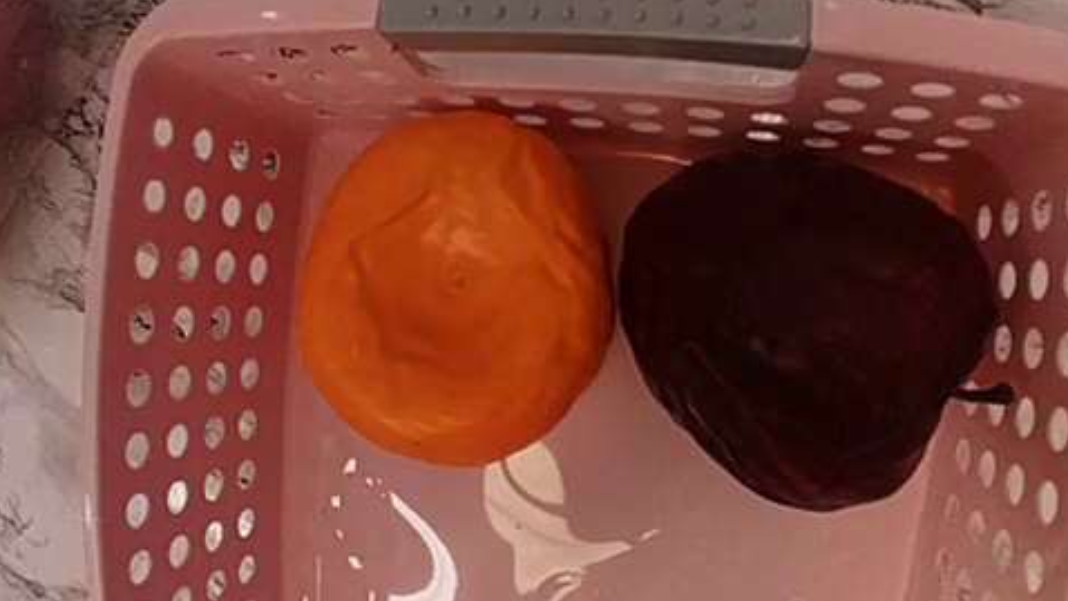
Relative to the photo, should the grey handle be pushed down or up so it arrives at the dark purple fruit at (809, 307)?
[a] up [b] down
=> b
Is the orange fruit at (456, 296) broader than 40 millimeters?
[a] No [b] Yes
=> b
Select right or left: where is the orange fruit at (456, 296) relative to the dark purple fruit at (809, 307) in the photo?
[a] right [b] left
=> b
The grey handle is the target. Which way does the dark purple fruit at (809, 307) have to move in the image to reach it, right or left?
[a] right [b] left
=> b
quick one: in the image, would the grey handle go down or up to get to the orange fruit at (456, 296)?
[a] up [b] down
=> b
